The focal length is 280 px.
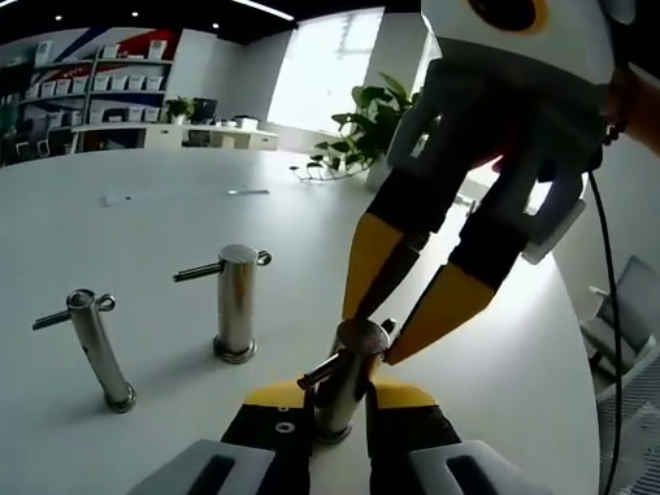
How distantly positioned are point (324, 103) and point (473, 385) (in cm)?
384.0

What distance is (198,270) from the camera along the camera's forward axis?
0.111 metres

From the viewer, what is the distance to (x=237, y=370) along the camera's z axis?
0.446ft

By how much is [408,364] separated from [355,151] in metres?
0.631

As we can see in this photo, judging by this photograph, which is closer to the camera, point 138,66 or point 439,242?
point 439,242

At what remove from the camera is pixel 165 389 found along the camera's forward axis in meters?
0.109

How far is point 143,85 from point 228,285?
549.2cm

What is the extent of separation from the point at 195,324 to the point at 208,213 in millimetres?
210

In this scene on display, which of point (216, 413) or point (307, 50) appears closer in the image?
point (216, 413)

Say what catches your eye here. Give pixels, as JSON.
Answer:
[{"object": "white bench", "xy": [56, 242]}]

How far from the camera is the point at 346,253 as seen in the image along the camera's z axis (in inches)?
12.67

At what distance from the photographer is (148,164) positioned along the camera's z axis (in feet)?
1.735

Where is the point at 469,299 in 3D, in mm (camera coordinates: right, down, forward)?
(47, 17, 84)

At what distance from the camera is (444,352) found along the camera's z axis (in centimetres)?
19.2

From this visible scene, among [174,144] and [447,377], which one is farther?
[174,144]

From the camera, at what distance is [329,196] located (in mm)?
568

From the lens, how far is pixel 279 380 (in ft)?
0.455

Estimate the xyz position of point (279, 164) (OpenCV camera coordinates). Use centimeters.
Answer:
(-16.1, -26.9, 85.2)
